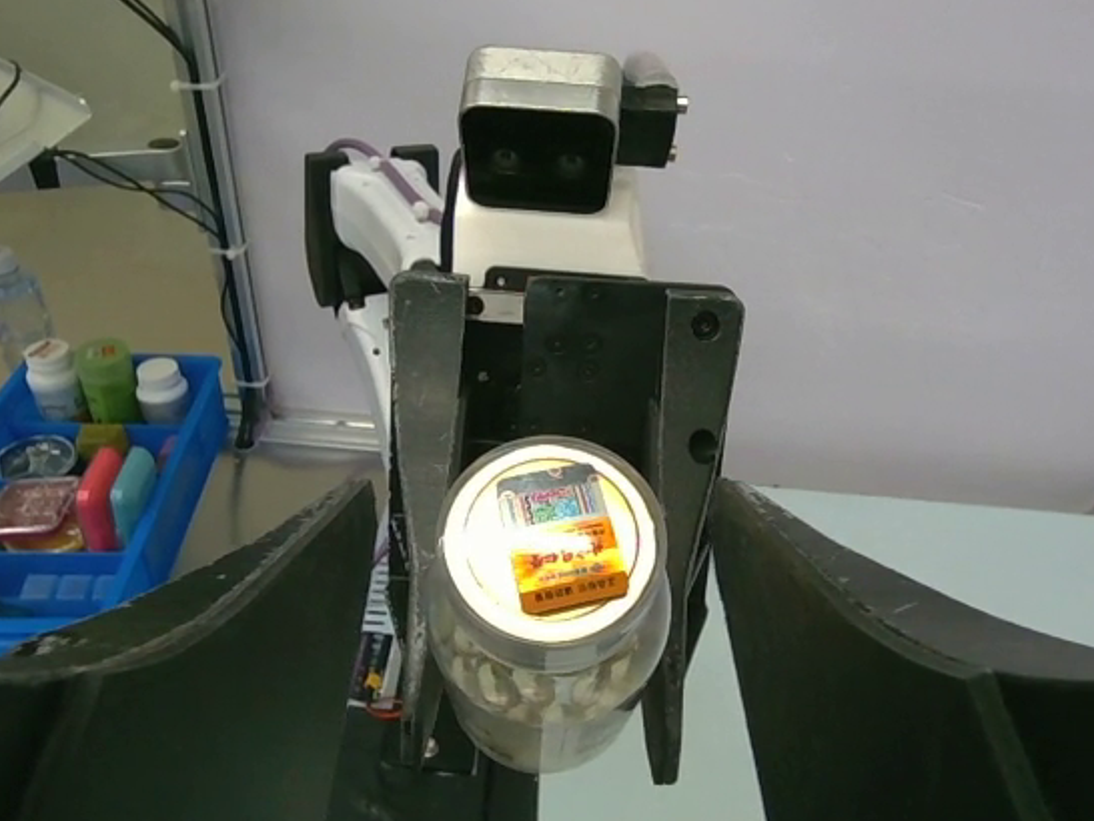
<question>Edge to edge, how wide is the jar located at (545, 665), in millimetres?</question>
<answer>I'd say 46 millimetres.</answer>
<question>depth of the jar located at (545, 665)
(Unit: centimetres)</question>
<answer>Around 13.8 centimetres.</answer>
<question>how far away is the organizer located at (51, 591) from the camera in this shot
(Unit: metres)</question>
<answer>Estimated at 0.627 metres.</answer>
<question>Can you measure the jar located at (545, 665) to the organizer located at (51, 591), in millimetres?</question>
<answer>Approximately 641 millimetres.</answer>
